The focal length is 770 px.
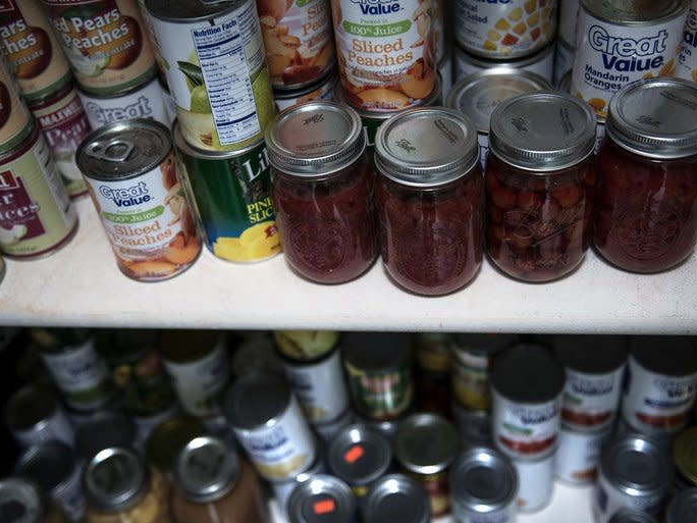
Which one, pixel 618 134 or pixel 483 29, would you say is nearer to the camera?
pixel 618 134

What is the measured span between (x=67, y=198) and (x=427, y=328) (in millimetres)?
497

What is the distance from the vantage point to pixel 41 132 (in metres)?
0.94

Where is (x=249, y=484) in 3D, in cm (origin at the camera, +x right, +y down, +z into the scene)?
(-16, 35, 121)

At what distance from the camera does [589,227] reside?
87 cm

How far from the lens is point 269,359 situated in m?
1.34

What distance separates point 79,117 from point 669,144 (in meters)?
0.71

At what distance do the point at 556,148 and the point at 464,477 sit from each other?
62 centimetres

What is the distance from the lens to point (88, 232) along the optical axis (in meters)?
1.02

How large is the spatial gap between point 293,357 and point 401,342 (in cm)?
18

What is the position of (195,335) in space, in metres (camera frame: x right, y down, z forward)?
(-0.26, 0.12, 1.28)

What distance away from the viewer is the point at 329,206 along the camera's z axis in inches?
32.0

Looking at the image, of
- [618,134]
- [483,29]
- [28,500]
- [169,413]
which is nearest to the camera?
[618,134]

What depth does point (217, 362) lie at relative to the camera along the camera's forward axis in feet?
4.16

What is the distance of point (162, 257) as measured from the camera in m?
0.92

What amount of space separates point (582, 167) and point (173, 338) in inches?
29.5

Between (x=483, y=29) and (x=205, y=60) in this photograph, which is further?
(x=483, y=29)

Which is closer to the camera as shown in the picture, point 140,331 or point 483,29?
point 483,29

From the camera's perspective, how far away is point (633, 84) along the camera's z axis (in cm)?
80

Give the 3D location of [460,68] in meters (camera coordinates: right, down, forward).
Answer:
(0.14, -0.25, 0.98)

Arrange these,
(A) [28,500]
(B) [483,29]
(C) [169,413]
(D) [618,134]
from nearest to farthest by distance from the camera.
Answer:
(D) [618,134] → (B) [483,29] → (A) [28,500] → (C) [169,413]

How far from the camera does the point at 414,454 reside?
1.23 metres

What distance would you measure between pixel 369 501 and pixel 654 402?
1.49 feet
